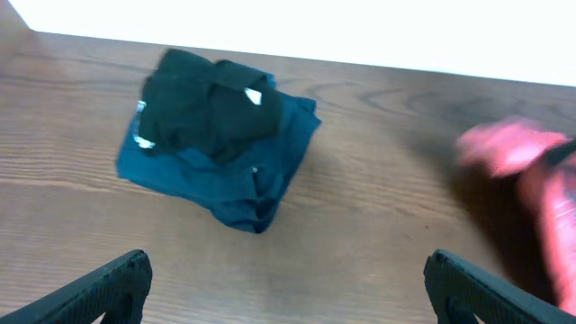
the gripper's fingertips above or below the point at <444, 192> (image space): below
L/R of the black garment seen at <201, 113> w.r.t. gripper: left
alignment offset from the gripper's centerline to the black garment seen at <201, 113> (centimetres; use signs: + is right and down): [-12.4, 4.6]
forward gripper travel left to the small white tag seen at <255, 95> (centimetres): 38.8
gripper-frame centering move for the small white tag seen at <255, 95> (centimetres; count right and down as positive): [-5.5, 3.6]
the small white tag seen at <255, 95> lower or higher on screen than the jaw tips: higher
